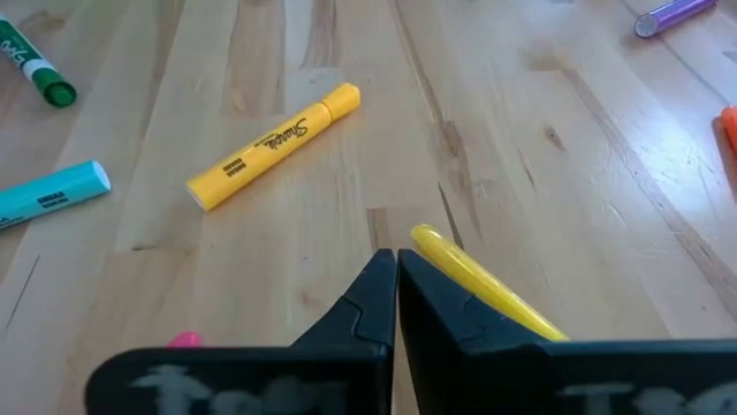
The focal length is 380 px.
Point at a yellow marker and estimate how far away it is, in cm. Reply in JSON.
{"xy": [242, 167], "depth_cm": 20.4}
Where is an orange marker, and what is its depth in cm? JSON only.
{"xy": [730, 111], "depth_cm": 25.1}
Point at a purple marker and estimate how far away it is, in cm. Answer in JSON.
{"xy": [659, 23], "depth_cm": 30.4}
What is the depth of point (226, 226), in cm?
19.9
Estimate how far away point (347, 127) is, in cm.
24.3
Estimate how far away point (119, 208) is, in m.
0.203
